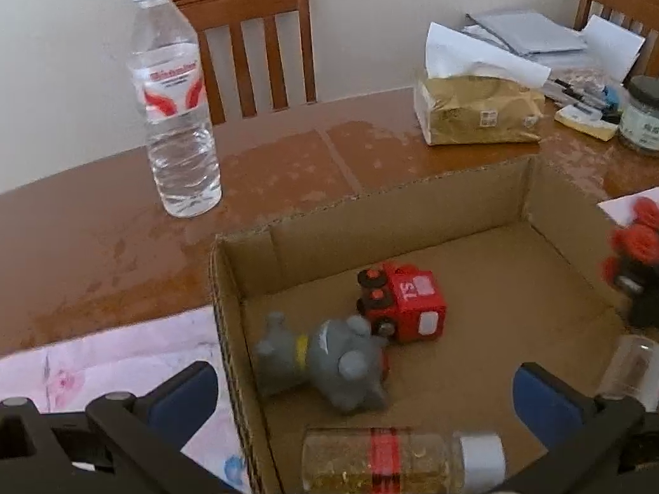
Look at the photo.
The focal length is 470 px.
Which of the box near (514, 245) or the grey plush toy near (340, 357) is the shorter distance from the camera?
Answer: The grey plush toy is closer.
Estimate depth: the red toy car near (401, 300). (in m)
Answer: It's about 0.283 metres away.
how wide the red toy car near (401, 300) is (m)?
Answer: I'd put it at 0.053 metres.
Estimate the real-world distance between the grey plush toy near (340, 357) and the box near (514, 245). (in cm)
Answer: That's roughly 18.7 centimetres.
